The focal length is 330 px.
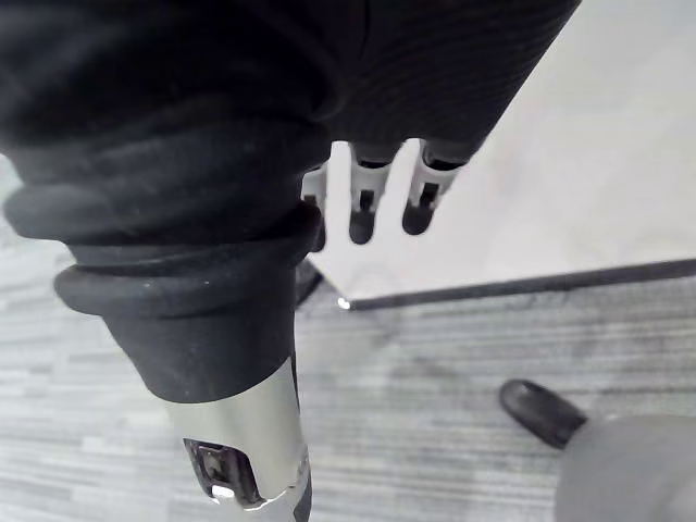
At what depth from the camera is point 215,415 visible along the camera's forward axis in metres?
0.074

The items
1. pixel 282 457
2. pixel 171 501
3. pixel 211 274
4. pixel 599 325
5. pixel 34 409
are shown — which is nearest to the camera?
pixel 211 274

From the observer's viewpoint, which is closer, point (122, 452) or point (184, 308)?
point (184, 308)

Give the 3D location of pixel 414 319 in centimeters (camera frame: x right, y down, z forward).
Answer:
(14.1, 8.3, 60.2)

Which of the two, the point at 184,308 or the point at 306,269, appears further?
the point at 306,269

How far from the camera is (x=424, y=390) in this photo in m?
0.553

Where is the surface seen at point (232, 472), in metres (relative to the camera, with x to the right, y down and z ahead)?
(-0.027, 0.052, 0.085)

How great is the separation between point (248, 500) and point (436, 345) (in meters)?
0.523

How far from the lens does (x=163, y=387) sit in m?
0.069

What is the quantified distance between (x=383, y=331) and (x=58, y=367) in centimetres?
88.3

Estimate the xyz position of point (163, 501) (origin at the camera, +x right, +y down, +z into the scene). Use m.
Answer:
(-0.341, 0.446, 0.639)

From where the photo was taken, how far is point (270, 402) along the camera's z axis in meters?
0.078

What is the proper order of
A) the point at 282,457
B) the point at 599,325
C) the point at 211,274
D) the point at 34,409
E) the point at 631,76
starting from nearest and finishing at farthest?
1. the point at 211,274
2. the point at 282,457
3. the point at 631,76
4. the point at 599,325
5. the point at 34,409

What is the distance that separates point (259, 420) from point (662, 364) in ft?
2.034

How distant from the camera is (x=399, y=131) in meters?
0.086

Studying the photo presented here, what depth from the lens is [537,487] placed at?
0.459 meters

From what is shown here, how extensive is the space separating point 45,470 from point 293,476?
3.419 ft

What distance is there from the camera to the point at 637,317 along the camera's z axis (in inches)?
19.25

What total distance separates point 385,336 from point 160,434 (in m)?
0.522

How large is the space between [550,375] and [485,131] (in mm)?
532

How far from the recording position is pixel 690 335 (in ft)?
1.506

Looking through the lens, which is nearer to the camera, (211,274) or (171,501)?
(211,274)

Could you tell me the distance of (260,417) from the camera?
7.8cm
